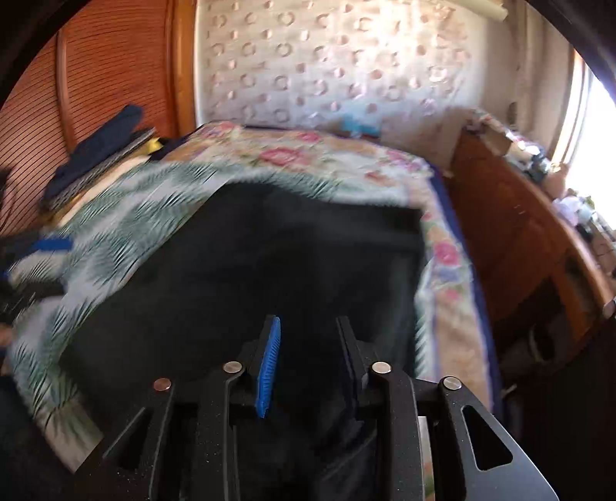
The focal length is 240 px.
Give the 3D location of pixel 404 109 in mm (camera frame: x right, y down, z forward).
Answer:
(732, -1164, 1401)

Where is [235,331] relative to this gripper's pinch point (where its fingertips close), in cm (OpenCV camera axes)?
(-5.0, 0.9, 2.7)

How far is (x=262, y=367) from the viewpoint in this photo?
75 millimetres

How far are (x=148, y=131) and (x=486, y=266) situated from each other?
151.1 cm

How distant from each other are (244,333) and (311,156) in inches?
39.01

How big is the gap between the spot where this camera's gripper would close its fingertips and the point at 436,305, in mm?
474

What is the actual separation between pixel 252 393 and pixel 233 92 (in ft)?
7.267

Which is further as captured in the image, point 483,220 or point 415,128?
point 415,128

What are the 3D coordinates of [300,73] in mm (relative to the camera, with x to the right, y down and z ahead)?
(-46, -1470, 1397)

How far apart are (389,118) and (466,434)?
194.8cm

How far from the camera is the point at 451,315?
1.553 ft

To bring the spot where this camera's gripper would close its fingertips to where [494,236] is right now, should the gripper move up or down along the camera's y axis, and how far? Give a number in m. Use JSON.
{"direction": "up", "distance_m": 0.188}

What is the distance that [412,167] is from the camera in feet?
3.421

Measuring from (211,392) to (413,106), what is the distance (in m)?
1.960

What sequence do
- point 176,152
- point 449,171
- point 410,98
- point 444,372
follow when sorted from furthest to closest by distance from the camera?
point 449,171, point 410,98, point 176,152, point 444,372

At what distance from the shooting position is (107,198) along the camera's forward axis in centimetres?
29.0

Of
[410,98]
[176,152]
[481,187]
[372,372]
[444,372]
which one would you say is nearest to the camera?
[372,372]

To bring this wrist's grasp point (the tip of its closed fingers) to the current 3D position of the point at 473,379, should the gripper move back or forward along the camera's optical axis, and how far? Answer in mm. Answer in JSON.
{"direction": "forward", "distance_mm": 236}

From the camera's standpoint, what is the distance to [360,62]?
1.247 meters

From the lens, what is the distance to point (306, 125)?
1716 mm

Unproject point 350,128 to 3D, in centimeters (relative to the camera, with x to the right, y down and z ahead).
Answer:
(33.1, -101.2, 154.1)

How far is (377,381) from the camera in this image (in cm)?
6.9

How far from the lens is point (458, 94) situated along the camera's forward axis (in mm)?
1147

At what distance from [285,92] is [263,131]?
693 millimetres

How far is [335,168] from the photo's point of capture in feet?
3.022

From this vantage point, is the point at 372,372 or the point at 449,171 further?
the point at 449,171
